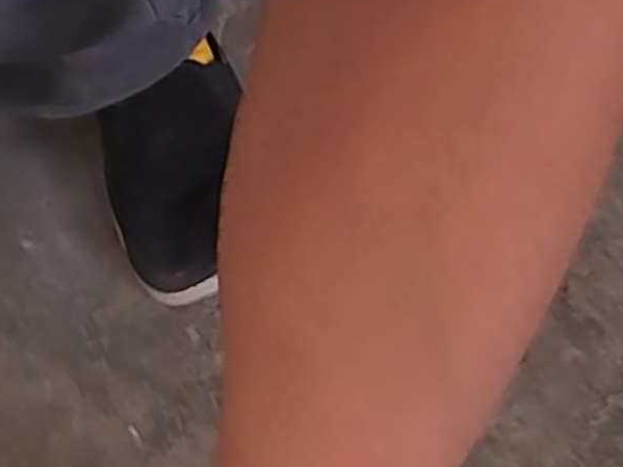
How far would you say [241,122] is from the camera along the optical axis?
19.5 centimetres

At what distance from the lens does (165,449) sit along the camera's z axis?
454mm

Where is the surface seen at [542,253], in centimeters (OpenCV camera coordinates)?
(4.9, 0.5, 17.2)

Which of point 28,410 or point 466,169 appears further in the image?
point 28,410

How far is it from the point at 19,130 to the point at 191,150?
6.01 inches

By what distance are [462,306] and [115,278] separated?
377 millimetres

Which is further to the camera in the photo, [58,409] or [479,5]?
[58,409]

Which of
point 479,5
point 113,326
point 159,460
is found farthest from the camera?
point 113,326

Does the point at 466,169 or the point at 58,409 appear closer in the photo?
the point at 466,169

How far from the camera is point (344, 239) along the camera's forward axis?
0.169 metres

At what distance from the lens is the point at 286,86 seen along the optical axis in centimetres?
17.8

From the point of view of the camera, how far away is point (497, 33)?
150 millimetres

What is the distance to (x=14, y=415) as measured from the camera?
1.525ft

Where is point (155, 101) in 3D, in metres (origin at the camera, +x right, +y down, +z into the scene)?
(-0.092, -0.076, 0.500)

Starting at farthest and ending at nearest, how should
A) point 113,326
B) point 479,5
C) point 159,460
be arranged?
point 113,326, point 159,460, point 479,5

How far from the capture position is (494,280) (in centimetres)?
17.1

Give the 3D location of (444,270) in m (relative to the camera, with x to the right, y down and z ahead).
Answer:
(0.027, 0.008, 0.166)

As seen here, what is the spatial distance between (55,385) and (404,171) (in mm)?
371

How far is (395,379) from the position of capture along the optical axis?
0.174 metres

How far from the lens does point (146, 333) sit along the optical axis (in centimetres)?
49.5

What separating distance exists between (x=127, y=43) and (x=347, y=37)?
0.933 feet

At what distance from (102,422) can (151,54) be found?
205 millimetres

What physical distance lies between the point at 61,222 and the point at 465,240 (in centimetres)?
41.9
